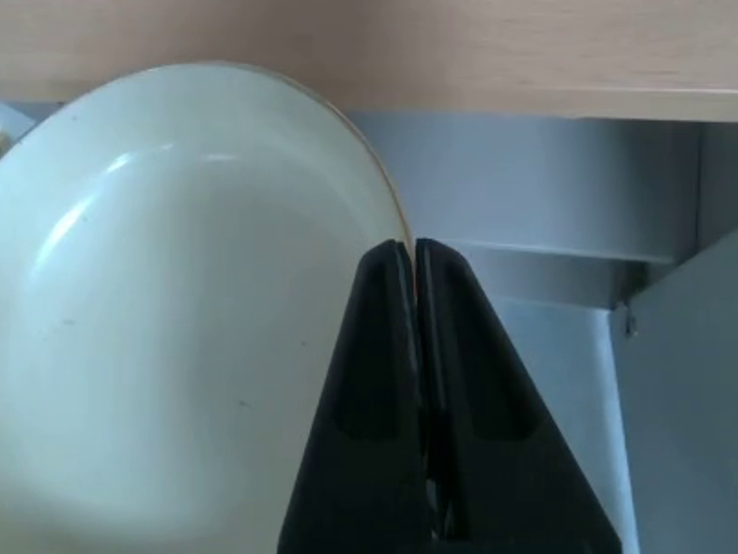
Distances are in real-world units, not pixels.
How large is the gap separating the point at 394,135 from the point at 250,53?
380 millimetres

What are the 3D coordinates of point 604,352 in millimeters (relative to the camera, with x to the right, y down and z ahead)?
(350, 113, 881)

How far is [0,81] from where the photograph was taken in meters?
0.208

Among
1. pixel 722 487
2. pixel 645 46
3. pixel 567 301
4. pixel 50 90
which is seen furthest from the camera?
pixel 567 301

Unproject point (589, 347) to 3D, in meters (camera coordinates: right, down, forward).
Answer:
(0.330, 0.105, 0.887)

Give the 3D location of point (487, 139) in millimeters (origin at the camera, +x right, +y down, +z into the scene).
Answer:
(108, -126, 541)

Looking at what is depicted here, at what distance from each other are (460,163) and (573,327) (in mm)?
456

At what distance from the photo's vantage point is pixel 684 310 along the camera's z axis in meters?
0.507

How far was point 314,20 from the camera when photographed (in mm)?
181

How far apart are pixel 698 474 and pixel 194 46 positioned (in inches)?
20.78

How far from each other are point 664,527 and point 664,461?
0.274ft

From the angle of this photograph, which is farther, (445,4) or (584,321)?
(584,321)

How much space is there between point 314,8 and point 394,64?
3.3 centimetres

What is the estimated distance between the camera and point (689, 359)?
502 mm

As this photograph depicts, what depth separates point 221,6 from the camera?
0.189 m

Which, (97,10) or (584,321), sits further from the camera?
(584,321)

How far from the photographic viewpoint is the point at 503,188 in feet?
1.759

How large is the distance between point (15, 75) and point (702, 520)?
0.590m

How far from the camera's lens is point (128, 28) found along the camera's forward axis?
0.198 meters

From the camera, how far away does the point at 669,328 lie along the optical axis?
54.7 centimetres

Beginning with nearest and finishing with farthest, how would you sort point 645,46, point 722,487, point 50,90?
point 645,46, point 50,90, point 722,487

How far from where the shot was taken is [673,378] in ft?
1.793

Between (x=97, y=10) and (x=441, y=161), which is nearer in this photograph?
(x=97, y=10)
